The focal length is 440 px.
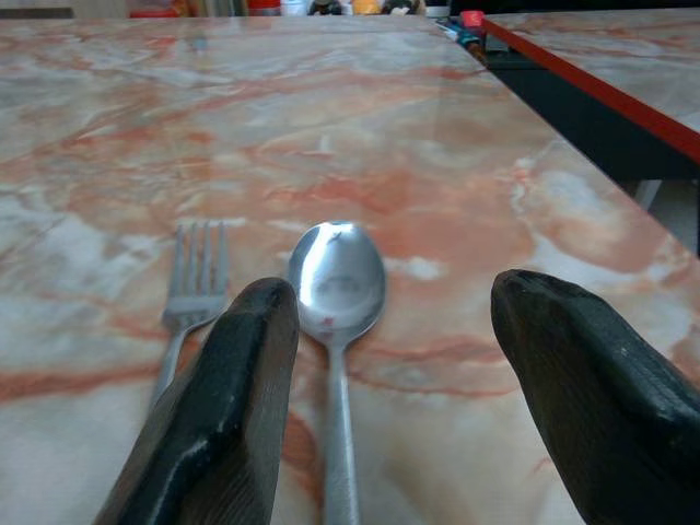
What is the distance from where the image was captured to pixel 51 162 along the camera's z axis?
11.72 inches

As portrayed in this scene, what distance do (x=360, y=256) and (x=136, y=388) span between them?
96 millimetres

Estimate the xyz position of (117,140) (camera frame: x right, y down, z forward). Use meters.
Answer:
(-0.173, -0.086, 0.328)

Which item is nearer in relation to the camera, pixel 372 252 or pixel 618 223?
pixel 372 252

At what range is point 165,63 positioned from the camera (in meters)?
0.508

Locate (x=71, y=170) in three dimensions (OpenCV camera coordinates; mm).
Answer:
(-182, -57, 288)

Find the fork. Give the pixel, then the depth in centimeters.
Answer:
(191, 287), 19.3 centimeters

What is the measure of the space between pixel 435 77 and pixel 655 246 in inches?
12.06

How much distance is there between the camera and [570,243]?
218 millimetres

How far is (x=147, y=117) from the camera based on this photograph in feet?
1.202

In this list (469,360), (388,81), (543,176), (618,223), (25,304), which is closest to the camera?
(469,360)

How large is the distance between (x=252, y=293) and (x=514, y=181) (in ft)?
0.735

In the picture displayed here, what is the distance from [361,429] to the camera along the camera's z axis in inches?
5.45

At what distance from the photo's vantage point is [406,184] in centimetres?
26.8

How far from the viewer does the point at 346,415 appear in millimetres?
142

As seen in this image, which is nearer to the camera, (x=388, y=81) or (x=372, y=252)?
(x=372, y=252)

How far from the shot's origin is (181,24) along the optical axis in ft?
2.305

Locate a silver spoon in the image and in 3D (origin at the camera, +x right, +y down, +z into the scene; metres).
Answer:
[336,287], at (-0.006, 0.012, 0.175)

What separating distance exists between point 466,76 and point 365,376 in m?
0.399
